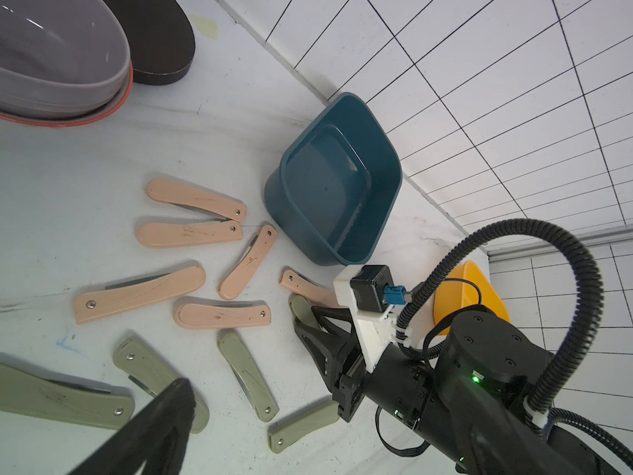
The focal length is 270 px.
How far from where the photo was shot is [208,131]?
1.021ft

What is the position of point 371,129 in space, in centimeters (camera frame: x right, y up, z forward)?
(8.9, 16.3, 43.2)

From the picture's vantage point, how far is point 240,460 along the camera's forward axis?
25.8 centimetres

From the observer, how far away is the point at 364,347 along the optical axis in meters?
0.247

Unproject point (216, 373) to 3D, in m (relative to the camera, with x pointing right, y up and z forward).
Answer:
(-0.099, -0.126, 0.261)

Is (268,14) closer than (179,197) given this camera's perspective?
No

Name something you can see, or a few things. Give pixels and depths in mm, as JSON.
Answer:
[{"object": "blue box", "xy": [281, 214], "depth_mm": 315}]

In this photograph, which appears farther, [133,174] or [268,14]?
[268,14]

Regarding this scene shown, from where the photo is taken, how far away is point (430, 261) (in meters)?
0.581

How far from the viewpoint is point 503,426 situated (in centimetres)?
7.1

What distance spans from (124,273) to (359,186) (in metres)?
0.356

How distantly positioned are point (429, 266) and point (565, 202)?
35.9 cm

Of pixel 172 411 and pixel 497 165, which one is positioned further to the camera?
pixel 497 165

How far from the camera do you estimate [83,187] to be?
22.6cm

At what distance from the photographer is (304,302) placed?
338mm

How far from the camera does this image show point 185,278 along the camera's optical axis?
0.832ft

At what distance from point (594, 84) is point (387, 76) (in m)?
0.304

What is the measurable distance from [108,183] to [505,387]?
0.347 metres
